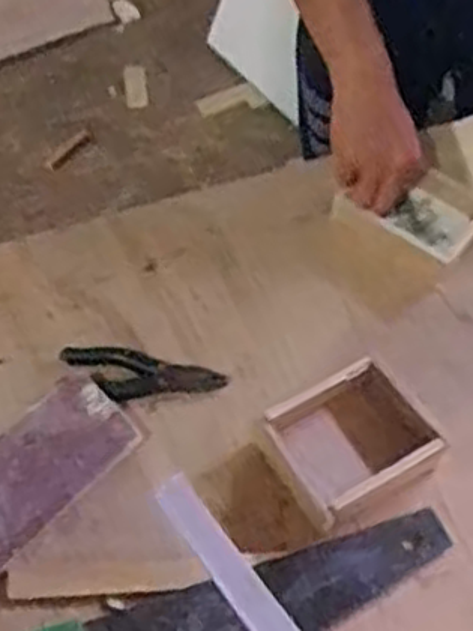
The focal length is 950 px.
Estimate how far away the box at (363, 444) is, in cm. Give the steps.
Edge pixels: (285, 483), (421, 405)
Real span ≈ 13.3 cm
Span in the image = √((421 − 285)² + (483 − 405)²) = 157 px
Distance from the camera = focal length × real span ÷ span in the image = 950 × 13.3 ÷ 157 = 80.5 cm
